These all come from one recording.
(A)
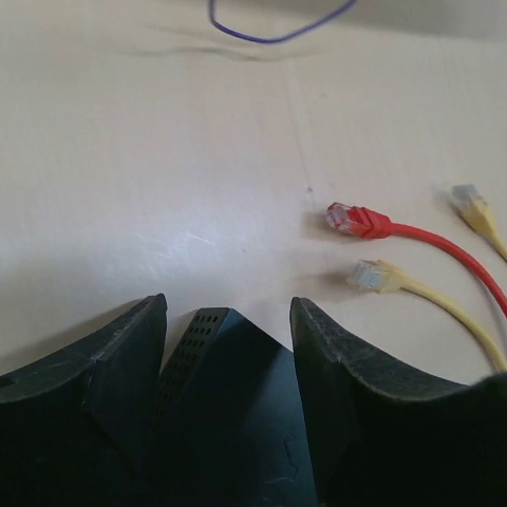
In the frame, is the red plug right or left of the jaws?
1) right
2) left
1)
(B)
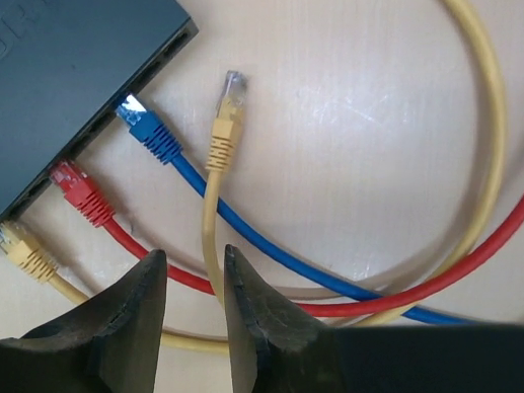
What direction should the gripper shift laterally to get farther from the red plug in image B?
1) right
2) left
1)
